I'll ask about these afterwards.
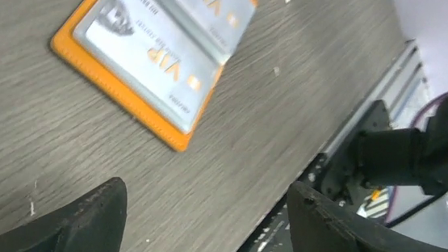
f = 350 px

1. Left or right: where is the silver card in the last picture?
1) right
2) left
2
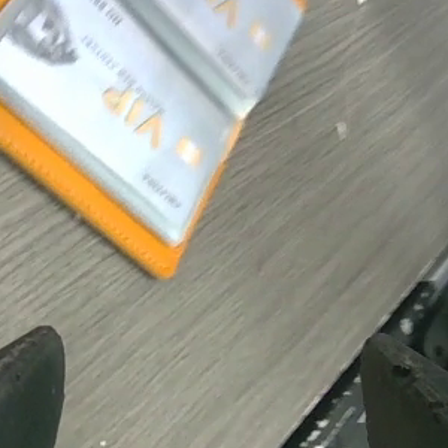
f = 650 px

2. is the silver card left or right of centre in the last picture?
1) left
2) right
1
